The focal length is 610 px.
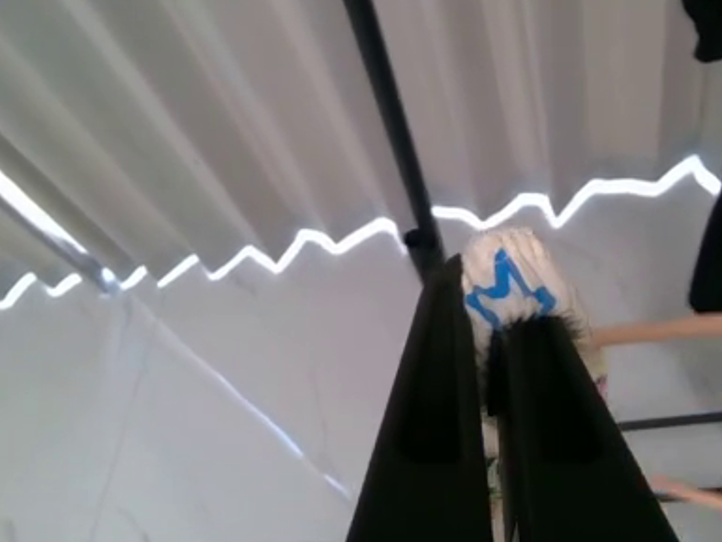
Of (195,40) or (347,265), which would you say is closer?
(195,40)

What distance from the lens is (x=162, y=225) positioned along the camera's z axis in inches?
58.54

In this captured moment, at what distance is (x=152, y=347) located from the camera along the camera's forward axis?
5.205 ft

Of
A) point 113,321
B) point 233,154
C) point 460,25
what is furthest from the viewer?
point 113,321

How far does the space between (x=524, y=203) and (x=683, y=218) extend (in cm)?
35.9

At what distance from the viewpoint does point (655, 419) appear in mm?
1140

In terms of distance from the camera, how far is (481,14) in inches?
37.49

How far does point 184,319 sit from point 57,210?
0.384 metres

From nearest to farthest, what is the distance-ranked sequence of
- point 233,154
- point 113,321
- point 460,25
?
point 460,25
point 233,154
point 113,321

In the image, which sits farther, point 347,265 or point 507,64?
point 347,265

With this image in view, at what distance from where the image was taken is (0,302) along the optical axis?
1826mm

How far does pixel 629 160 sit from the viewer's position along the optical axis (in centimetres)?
124.7

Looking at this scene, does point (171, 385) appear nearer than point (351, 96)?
No

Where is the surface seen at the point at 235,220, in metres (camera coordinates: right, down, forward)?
(-0.289, -0.117, 1.468)

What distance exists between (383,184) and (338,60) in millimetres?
357

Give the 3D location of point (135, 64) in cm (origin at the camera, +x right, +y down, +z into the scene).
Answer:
(-37.2, -34.4, 106.5)

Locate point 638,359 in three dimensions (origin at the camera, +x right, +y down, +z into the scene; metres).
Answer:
(0.576, 0.183, 1.205)

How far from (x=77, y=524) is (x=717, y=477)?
4.441ft

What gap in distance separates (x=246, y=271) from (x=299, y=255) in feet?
0.473

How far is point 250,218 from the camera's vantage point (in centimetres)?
146.0

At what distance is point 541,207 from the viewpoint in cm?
139.3

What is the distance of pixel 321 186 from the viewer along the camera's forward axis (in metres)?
1.366

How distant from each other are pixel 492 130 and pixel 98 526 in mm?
1207
